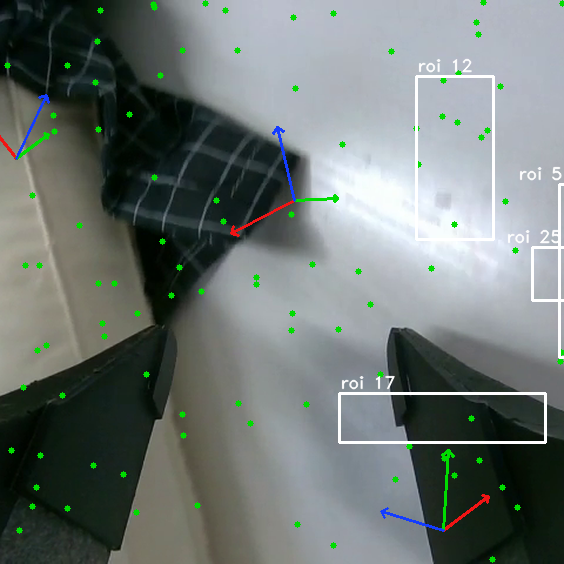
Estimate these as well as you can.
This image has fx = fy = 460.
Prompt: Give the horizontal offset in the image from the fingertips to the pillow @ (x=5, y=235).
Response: 0.113 m to the left

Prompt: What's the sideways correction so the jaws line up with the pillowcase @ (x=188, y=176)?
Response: 0.038 m to the left

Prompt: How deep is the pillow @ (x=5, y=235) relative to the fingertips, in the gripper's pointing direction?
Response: roughly 0.051 m

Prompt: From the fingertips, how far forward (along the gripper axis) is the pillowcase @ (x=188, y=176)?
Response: roughly 0.072 m

